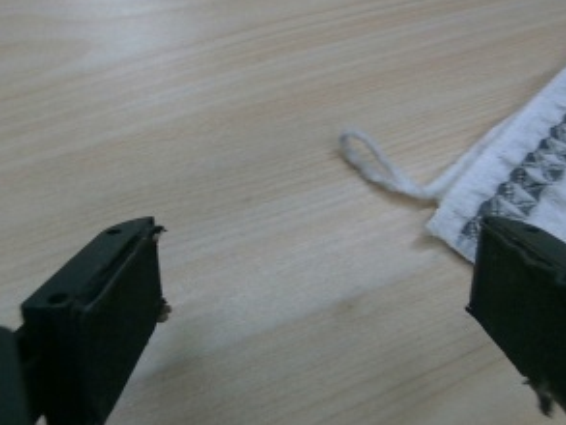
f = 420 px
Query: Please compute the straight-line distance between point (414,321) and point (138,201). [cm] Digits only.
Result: 9.1
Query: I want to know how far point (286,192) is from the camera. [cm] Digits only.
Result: 13.6
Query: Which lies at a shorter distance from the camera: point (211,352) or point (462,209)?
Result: point (211,352)
